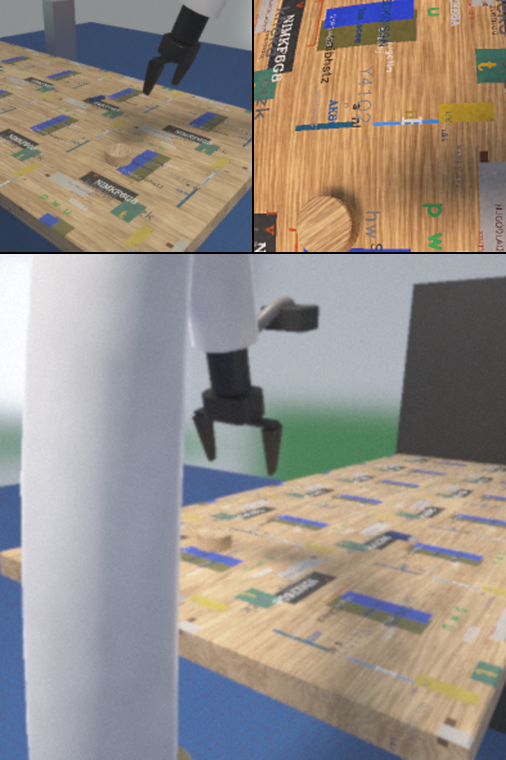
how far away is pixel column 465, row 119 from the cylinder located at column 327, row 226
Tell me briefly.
It's about 0.134 meters.
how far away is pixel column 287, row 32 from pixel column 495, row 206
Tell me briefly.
It's about 0.258 meters.
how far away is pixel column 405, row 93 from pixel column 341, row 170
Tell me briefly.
It's about 0.081 meters.
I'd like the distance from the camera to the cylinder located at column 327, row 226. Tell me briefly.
About 0.250 meters from the camera.
